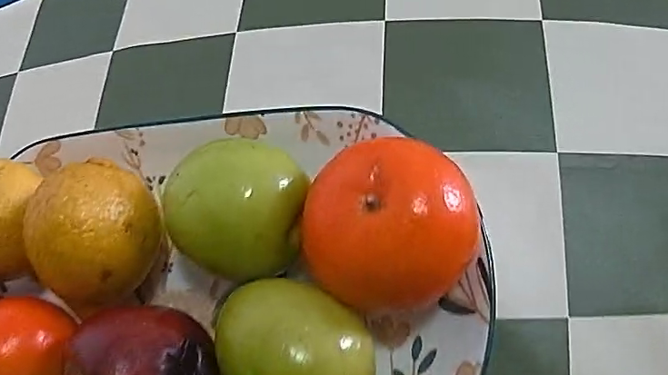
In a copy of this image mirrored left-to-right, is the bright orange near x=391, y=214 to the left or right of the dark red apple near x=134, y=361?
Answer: Left
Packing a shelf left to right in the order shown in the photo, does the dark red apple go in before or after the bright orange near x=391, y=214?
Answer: Before
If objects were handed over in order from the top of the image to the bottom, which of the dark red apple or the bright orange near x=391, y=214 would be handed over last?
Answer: The dark red apple
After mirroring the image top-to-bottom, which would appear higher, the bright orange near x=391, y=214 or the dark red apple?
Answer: The dark red apple
